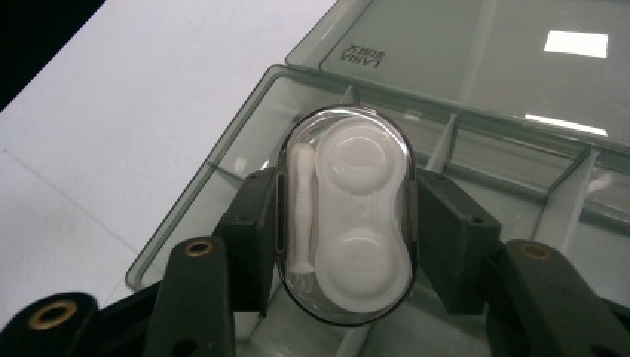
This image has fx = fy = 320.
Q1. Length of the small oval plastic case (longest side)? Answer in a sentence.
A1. My estimate is 56mm.

